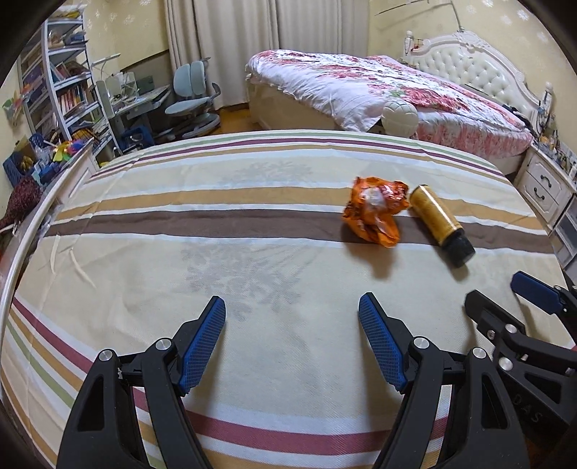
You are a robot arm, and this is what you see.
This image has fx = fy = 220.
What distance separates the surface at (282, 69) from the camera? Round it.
It's about 88 cm away.
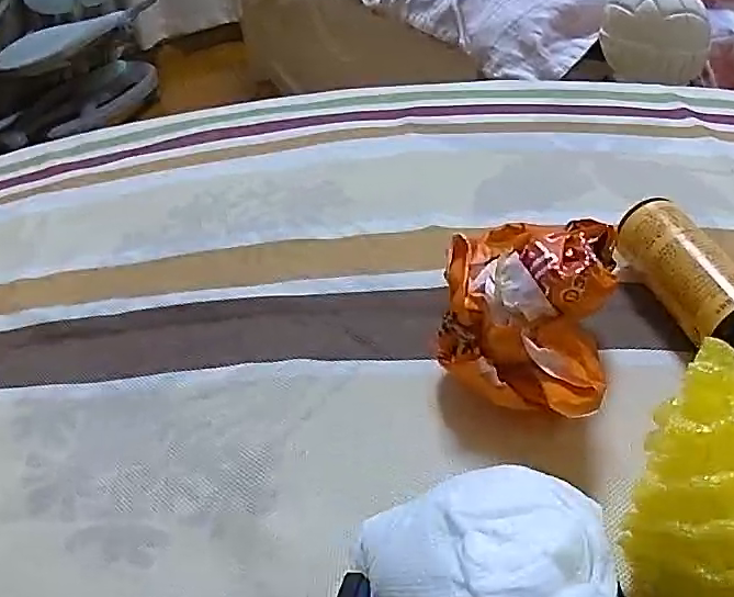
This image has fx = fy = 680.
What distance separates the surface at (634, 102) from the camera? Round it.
It's about 30 cm away.
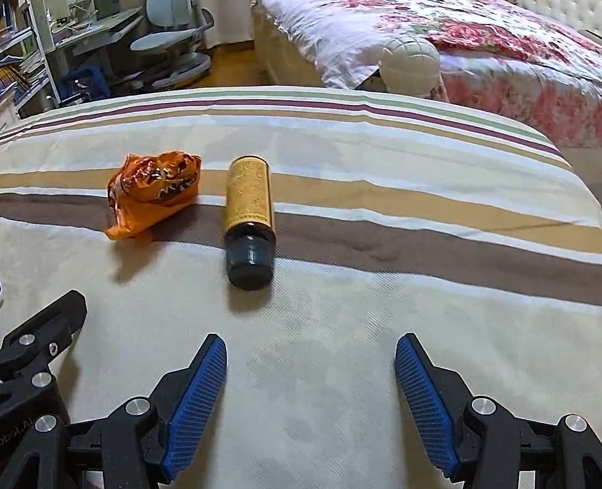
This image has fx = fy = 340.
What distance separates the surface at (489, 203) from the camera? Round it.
It's about 18 cm away.
